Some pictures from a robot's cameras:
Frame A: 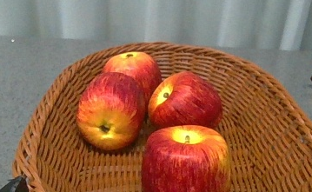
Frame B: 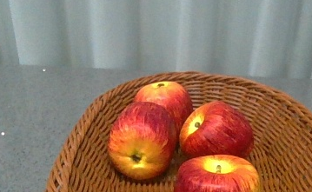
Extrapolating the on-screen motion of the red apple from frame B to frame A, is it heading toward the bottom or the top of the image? The top
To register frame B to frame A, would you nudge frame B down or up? Up
